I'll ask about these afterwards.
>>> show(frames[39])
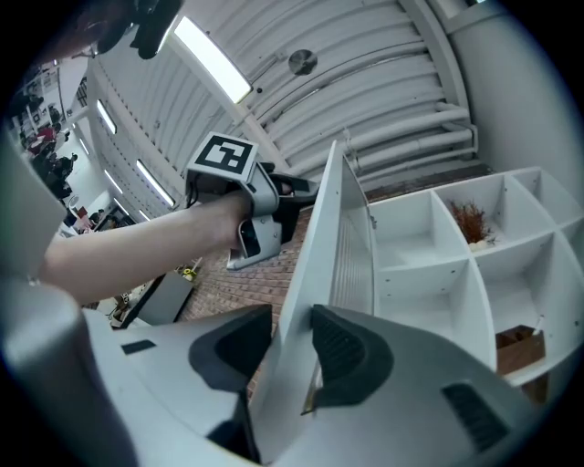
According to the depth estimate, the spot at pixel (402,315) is 15.1 in from the camera.
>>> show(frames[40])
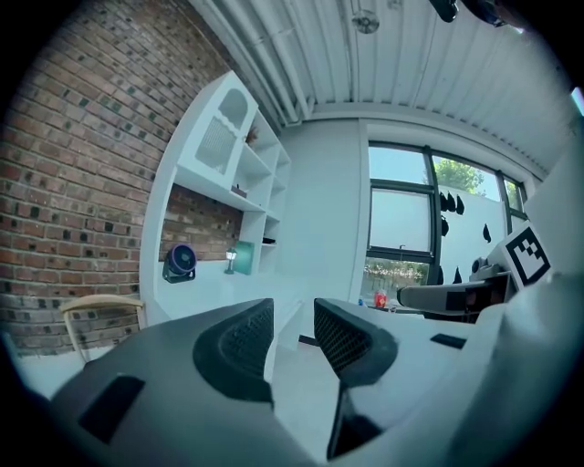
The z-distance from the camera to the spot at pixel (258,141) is 41.8 in.
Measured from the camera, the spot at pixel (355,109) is 51.3 in away.
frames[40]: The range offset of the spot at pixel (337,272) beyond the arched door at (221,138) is 26.2 in.
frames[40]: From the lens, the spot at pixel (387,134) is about 55.0 in away.
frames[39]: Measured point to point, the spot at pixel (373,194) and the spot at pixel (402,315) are 37.7 in apart.
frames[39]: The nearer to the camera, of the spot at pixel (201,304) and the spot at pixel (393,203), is the spot at pixel (393,203).
